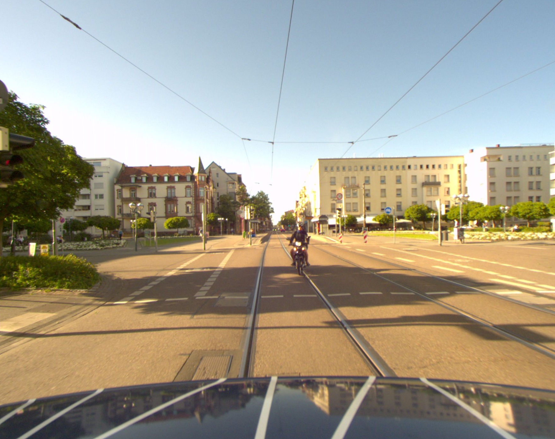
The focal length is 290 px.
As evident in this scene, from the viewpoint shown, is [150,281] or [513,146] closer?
[150,281]

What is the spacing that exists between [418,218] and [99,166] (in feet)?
260

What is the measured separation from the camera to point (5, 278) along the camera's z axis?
794cm

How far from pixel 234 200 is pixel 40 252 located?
63997 mm

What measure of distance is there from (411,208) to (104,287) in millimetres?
67291

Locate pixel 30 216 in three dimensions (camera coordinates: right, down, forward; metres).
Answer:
(-8.12, -0.08, 9.44)

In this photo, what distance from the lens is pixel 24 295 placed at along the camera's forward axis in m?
7.33

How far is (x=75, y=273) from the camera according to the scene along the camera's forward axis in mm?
8406

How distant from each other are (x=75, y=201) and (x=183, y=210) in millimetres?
64037

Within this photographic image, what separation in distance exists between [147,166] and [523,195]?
298 ft

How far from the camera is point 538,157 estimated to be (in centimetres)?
6596

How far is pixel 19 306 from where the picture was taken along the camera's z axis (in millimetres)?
6435

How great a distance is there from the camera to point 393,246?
22.1m

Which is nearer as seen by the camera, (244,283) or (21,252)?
(244,283)

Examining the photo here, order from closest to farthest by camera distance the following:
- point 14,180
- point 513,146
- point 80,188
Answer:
point 14,180 < point 80,188 < point 513,146

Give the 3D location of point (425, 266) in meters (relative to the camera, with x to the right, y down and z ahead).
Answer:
(5.65, 1.81, 11.10)

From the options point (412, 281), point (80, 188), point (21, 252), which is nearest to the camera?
point (412, 281)

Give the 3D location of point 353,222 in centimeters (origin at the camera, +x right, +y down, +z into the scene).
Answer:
(1699, 89, 6575)

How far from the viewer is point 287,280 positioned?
29.3 feet

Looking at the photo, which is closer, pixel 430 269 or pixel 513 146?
pixel 430 269

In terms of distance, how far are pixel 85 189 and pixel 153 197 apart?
2622 inches

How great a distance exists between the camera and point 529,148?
216 feet

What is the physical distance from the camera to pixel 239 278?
9.67 meters
